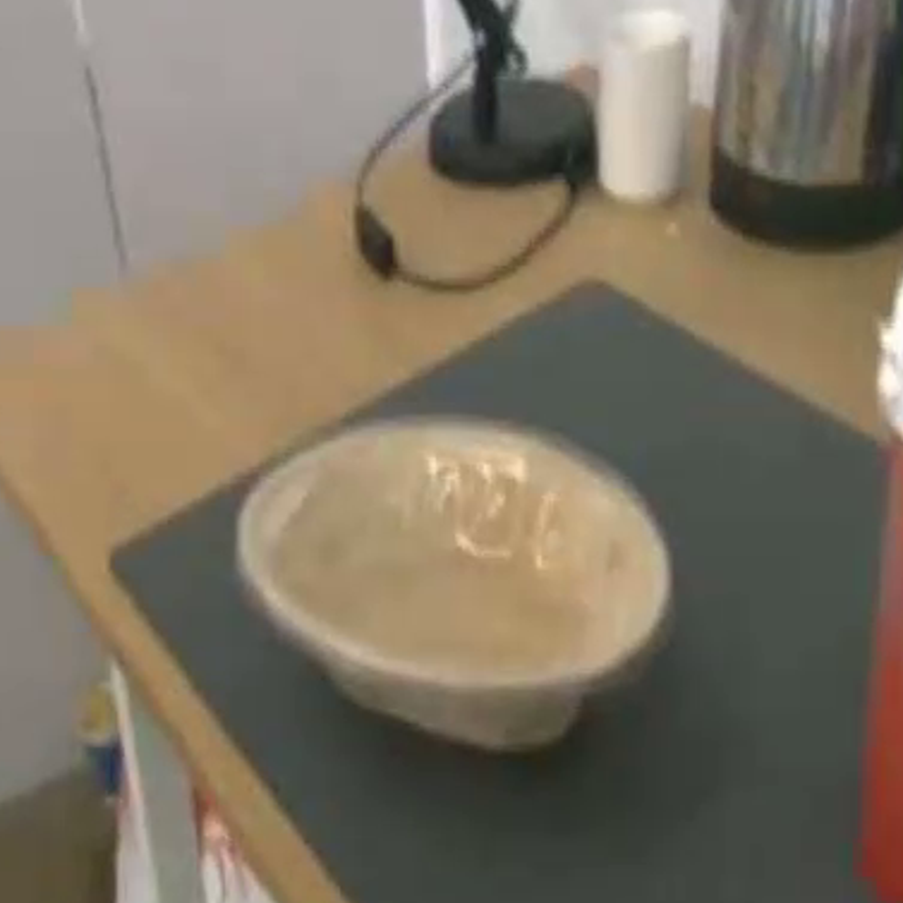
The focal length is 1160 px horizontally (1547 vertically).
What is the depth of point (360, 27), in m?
1.429
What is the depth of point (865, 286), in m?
0.804
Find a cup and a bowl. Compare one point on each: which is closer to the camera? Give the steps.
Cup: at (647, 44), depth ≈ 90.0 cm
Bowl: at (473, 571), depth ≈ 59.3 cm
Depths: 59.3 < 90.0
Closer to the camera: bowl
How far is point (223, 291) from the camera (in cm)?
90.6
